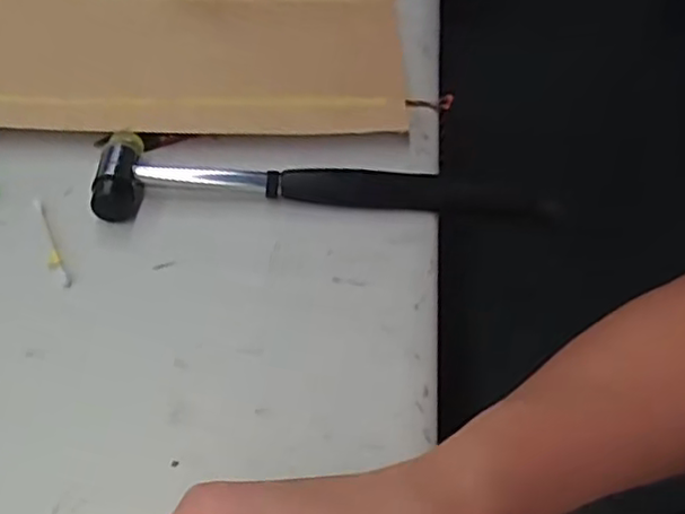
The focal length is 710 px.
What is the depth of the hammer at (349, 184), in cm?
41.9
